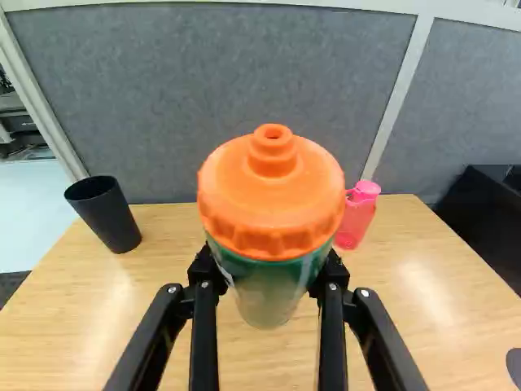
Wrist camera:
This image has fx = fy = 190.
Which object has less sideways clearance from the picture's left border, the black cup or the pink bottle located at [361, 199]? the black cup
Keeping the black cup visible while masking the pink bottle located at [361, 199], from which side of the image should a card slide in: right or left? right
